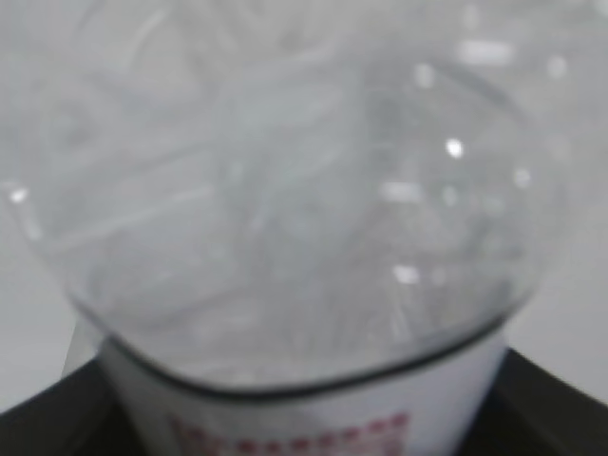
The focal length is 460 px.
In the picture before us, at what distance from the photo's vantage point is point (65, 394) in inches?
2.89

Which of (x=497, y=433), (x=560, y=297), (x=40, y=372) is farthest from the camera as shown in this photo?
(x=40, y=372)

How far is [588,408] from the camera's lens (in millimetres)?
70

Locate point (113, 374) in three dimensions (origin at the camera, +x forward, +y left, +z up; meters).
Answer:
(0.081, 0.033, -0.028)

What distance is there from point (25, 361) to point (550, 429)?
1.256 feet

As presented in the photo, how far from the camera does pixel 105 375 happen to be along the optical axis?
8.0 centimetres

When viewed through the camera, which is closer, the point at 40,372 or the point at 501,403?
the point at 501,403

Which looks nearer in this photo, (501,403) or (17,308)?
(501,403)

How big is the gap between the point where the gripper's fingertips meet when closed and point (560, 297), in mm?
231

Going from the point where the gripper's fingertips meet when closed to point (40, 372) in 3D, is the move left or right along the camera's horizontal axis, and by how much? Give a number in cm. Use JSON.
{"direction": "left", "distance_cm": 20.4}

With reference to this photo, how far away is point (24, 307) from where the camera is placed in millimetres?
343

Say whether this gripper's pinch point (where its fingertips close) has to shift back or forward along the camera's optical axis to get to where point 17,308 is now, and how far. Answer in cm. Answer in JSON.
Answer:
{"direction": "forward", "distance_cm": 21.6}

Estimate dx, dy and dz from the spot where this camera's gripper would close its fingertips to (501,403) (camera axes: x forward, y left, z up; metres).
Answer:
(-0.050, -0.031, -0.004)

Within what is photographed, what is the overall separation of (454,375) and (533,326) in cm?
23.6

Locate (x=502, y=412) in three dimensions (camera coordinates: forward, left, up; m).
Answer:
(0.069, -0.029, -0.030)

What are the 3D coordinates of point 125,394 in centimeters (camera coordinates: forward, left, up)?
(7.4, 2.9, -2.9)

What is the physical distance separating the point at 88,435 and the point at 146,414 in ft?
0.067

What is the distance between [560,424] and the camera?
0.213 ft

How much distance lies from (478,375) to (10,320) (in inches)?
13.85

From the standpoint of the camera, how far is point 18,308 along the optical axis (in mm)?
338

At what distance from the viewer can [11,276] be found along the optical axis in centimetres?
33.1

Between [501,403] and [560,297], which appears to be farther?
[560,297]

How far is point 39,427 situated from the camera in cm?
6.4

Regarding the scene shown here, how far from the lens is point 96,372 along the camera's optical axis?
81 millimetres

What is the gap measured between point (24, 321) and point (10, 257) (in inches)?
1.99

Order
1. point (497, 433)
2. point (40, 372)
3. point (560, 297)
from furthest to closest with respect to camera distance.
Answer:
point (40, 372) → point (560, 297) → point (497, 433)
